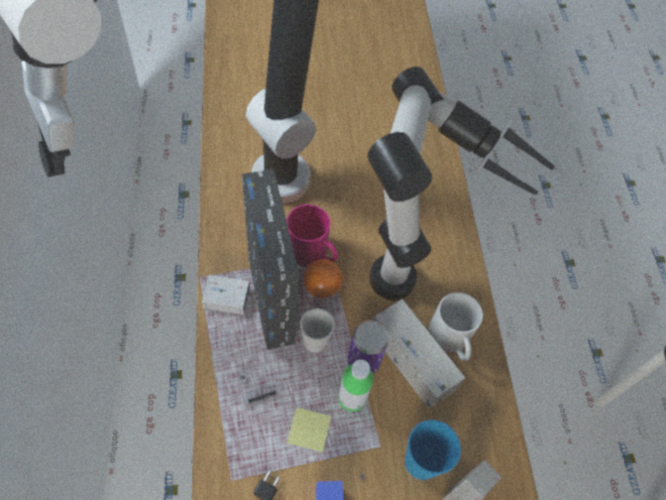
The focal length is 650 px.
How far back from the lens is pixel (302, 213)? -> 1.35 m
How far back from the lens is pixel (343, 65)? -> 1.69 m
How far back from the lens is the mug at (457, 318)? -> 1.33 m
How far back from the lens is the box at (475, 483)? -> 0.99 m
